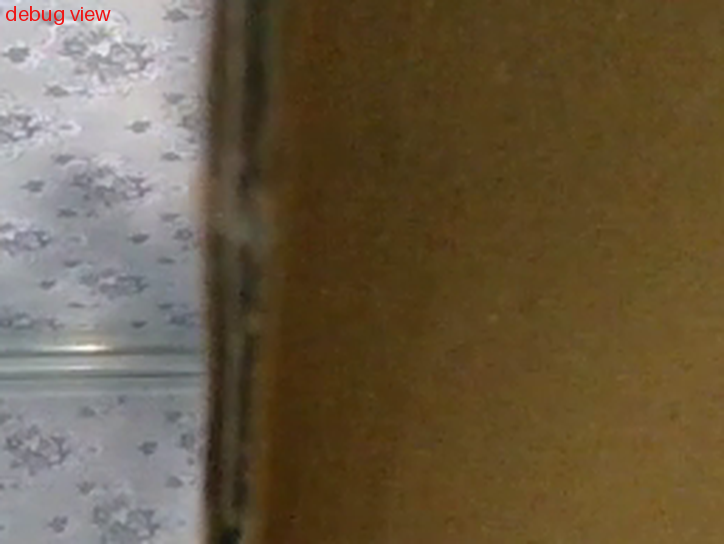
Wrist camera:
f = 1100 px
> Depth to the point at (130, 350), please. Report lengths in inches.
Roughly 33 in.
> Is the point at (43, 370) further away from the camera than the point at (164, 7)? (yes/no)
Yes.
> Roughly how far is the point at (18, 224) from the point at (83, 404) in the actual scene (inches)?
Roughly 7 in.
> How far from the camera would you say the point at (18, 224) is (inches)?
Roughly 27 in.
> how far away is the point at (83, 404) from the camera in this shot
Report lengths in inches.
Roughly 32 in.
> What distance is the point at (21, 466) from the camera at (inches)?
Roughly 31 in.
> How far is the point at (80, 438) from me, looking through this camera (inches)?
Roughly 32 in.
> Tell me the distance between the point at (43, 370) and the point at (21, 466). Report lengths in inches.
Roughly 3 in.
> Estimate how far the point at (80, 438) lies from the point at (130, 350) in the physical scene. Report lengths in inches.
Roughly 3 in.
